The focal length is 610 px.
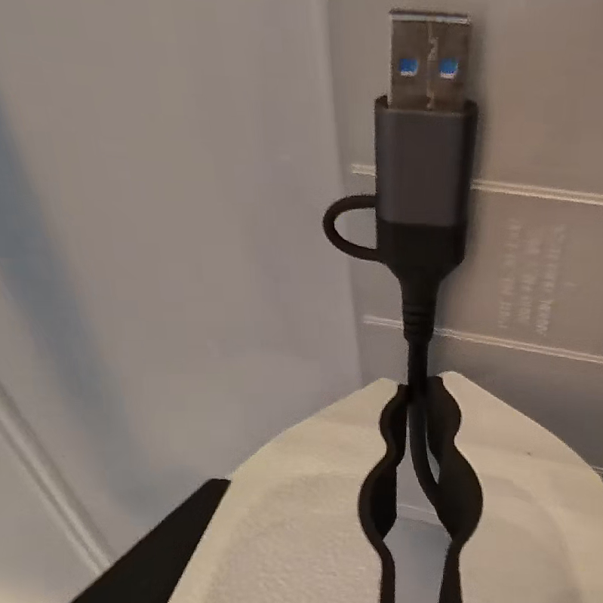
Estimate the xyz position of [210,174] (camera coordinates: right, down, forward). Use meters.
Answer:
(-0.016, -0.024, 0.137)

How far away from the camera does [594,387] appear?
0.404 ft

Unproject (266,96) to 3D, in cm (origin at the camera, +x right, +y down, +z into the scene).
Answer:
(-0.5, -3.5, 12.2)

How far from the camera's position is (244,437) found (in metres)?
0.188

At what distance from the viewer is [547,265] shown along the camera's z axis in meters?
0.113

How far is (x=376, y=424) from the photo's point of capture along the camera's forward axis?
10.6 cm

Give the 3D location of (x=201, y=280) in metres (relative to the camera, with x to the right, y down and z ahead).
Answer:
(-0.022, -0.003, 0.156)

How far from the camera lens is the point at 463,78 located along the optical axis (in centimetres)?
9.7

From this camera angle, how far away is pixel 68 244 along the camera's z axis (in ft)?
0.551

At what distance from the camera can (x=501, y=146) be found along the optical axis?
10.7cm

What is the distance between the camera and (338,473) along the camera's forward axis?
0.094m

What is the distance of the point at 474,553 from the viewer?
0.243 feet
